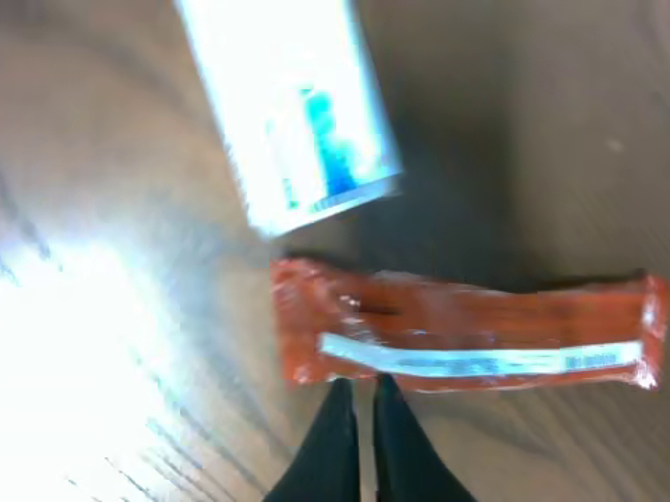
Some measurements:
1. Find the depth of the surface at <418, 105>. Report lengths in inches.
~7.3 in.
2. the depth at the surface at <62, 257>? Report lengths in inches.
~6.2 in.
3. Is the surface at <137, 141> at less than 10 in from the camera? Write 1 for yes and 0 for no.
1
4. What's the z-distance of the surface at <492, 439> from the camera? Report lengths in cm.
~19.8 cm.
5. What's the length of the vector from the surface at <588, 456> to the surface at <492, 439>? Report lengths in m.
~0.054 m.
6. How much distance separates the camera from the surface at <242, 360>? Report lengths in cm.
~17.3 cm.
